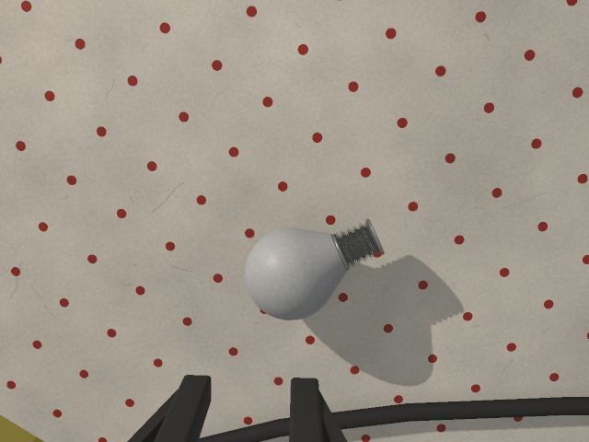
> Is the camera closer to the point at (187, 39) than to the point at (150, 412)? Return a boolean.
true
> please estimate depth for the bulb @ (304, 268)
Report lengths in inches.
~5.4 in
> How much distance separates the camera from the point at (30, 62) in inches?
~6.1 in
